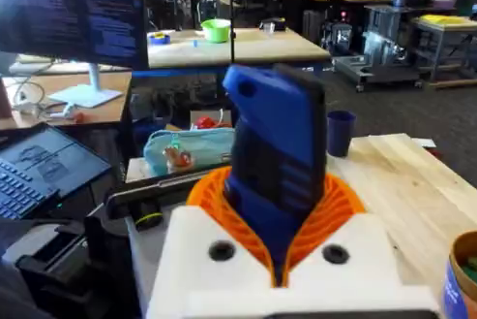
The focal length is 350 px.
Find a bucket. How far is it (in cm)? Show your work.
Location: (217, 27)
Endpoints: (203, 30), (229, 30)
Size in the image = 229 - 203 = 26 px
Physical size ≈ 19.0 cm
Depth = focal length * physical size / size in the image = 350 * 19.0 / 26 = 255.8 cm
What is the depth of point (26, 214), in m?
0.674
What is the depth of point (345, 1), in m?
4.804
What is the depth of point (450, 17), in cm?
459.4
